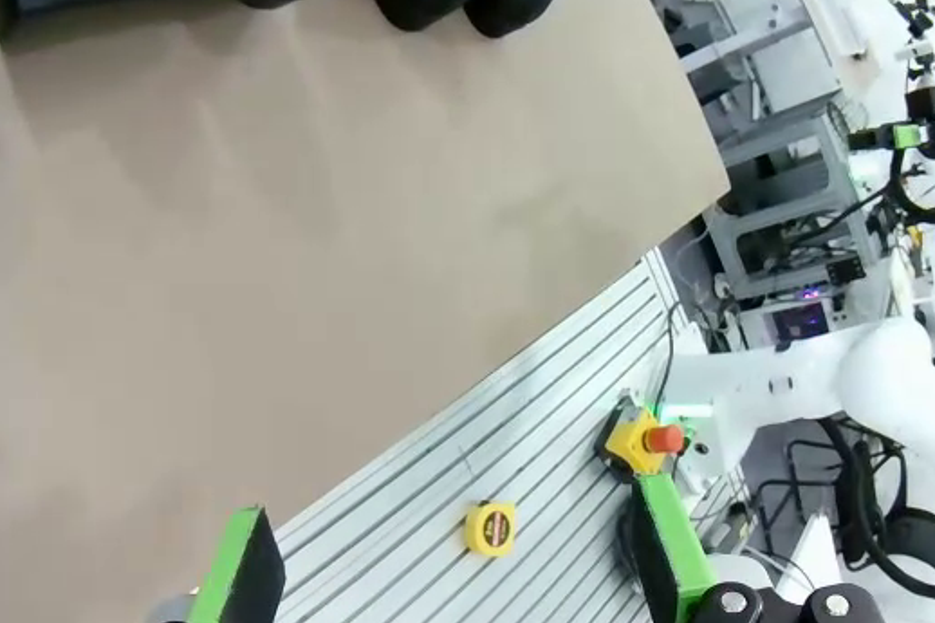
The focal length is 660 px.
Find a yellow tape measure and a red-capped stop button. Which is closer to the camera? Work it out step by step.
Yellow tape measure: at (491, 526), depth ≈ 69.8 cm
Red-capped stop button: at (647, 439), depth ≈ 81.6 cm
Compare the depths: 69.8 < 81.6
Closer: yellow tape measure
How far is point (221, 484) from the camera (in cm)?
40.4
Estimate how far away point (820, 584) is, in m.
1.08
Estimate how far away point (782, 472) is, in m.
2.85
